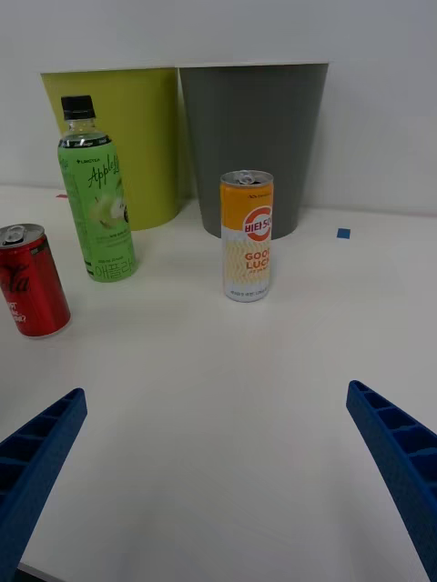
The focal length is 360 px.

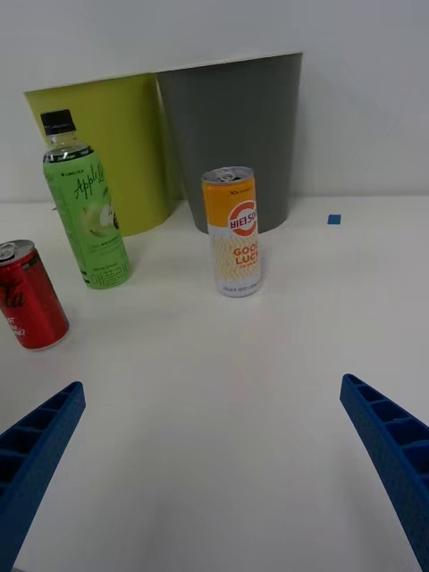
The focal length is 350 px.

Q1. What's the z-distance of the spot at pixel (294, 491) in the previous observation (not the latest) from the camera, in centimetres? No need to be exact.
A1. 23 cm.

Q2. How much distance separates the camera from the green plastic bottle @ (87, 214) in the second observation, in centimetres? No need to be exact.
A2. 40 cm.

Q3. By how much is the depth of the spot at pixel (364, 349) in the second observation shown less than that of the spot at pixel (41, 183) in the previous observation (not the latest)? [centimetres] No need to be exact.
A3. 50 cm.

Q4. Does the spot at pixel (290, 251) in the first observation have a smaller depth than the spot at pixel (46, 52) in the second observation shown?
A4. Yep.

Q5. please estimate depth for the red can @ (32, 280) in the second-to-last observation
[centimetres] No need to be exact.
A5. 33 cm.

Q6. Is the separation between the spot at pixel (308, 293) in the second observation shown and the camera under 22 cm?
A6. Nope.

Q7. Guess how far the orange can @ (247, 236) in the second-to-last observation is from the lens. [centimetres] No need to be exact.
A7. 36 cm.

